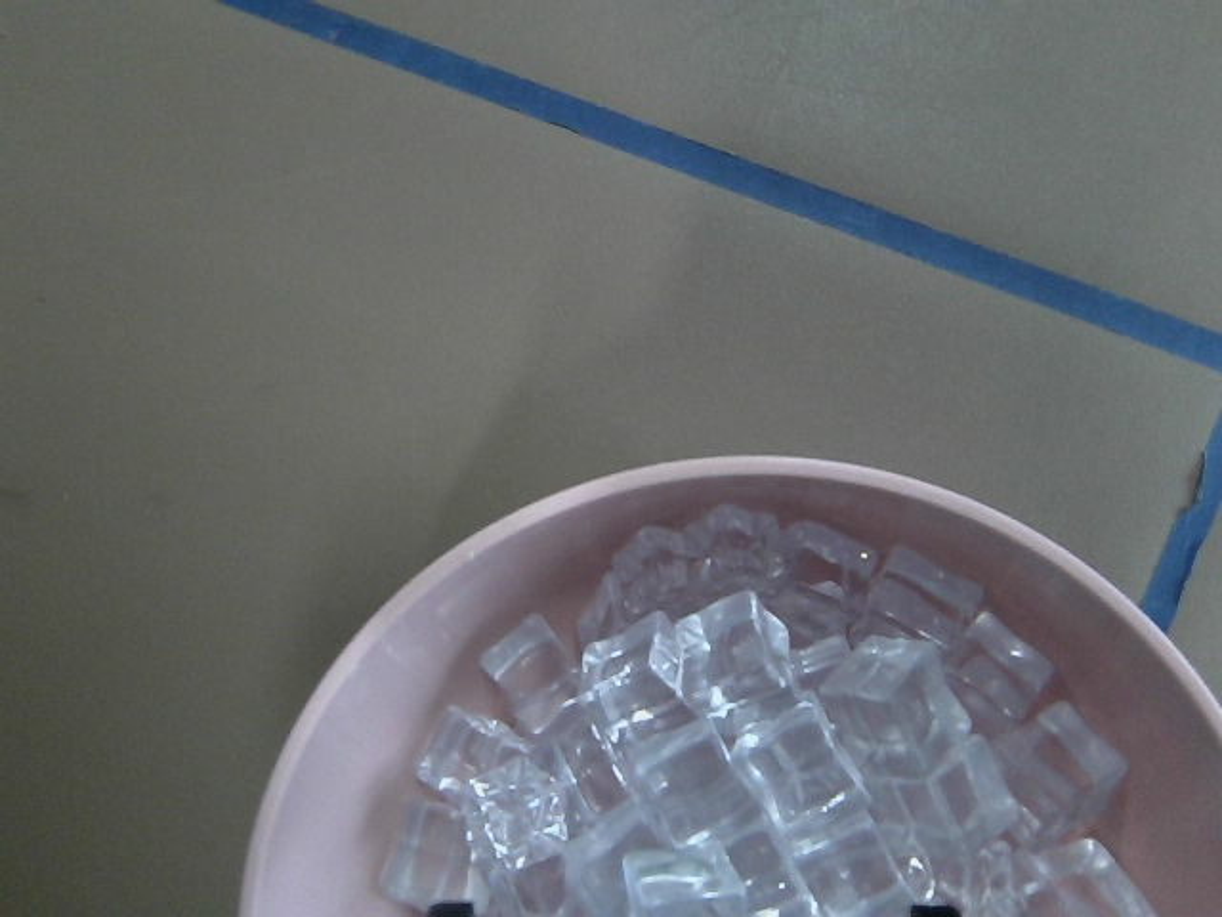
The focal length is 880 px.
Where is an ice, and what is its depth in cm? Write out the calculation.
Location: (531, 669)
Opposite edges: (506, 634), (556, 709)
Size in pixels = √((556 - 506)² + (709 - 634)²) = 90 px
Actual size ≈ 2.4 cm
Depth = focal length × actual size / size in pixels = 880 × 2.4 / 90 = 23.5 cm
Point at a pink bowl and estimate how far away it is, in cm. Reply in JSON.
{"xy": [340, 782], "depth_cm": 19.7}
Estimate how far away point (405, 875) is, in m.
0.220
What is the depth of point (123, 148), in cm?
27.4
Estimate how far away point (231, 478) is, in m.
0.273
